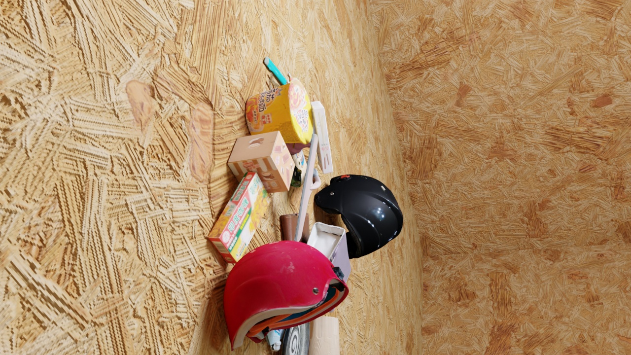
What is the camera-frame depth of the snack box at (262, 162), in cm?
88.7
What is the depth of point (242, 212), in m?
0.810
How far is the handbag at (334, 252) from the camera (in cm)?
111.3
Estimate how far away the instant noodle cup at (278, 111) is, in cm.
97.6
